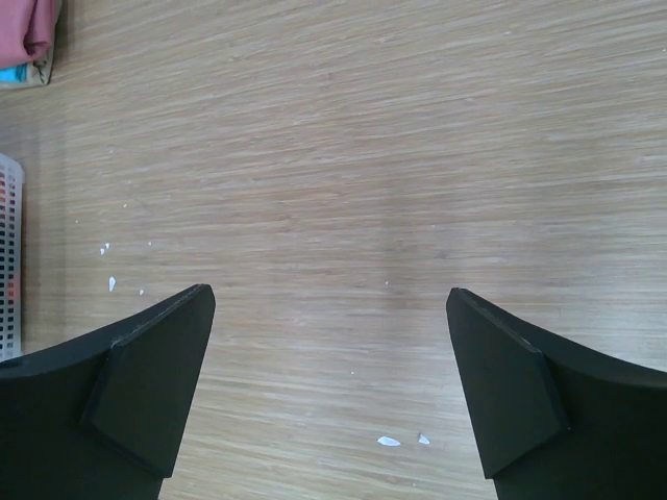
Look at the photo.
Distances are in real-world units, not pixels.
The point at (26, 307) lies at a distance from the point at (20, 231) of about 9.8 centimetres.
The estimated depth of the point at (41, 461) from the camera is 6.8 centimetres.
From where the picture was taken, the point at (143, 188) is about 45.2 centimetres away.
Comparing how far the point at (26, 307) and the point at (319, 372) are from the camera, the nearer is the point at (319, 372).
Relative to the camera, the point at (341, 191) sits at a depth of 36.0 centimetres.
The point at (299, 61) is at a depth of 38.6 centimetres.
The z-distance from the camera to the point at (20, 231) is 52.0 centimetres.
